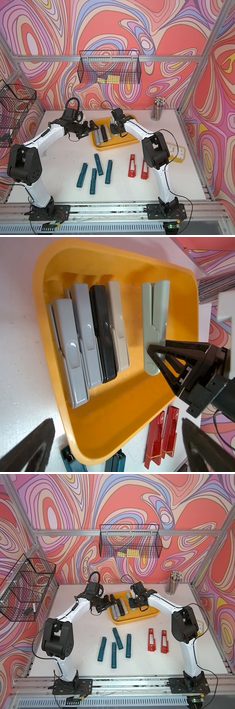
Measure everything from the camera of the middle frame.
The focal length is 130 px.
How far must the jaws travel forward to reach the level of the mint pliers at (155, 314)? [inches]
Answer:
Something like 5.8 inches.
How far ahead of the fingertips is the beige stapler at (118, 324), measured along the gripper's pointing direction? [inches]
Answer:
Approx. 5.7 inches.
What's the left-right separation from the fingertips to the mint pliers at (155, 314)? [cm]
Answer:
For the mint pliers at (155, 314): 6.3 centimetres right.
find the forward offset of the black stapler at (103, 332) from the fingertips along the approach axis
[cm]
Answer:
Something like 12.4 centimetres.
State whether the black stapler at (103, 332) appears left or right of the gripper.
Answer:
I'm going with left.
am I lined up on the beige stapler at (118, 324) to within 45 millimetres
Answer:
yes
